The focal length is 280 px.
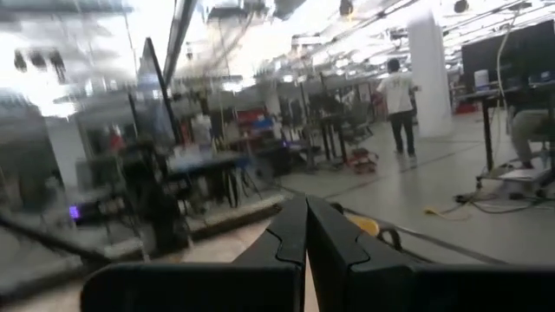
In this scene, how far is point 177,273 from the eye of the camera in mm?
36

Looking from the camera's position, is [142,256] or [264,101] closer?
[142,256]

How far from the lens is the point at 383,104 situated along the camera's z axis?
4619 millimetres

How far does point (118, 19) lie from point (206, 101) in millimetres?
2546

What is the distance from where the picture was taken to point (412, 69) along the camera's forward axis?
426.0 cm

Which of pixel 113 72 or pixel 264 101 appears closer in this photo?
pixel 113 72

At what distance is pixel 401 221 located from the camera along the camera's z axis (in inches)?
97.69

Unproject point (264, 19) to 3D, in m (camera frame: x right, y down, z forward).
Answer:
(-0.205, -2.051, 4.140)

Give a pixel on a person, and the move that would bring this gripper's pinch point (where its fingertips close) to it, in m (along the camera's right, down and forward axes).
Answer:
[401, 103], offset (1.816, -0.833, 4.057)

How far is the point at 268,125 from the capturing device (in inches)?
171.60

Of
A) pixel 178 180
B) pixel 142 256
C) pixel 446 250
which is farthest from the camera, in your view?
pixel 446 250

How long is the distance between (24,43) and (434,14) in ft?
17.035

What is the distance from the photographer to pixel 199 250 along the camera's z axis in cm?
69.8

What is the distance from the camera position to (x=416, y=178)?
342.5 centimetres

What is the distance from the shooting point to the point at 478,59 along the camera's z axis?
2.536 m

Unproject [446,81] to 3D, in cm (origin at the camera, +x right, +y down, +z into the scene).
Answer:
(246.6, -112.9, 412.2)

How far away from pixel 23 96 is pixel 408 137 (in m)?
4.988

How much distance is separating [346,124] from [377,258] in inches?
184.51
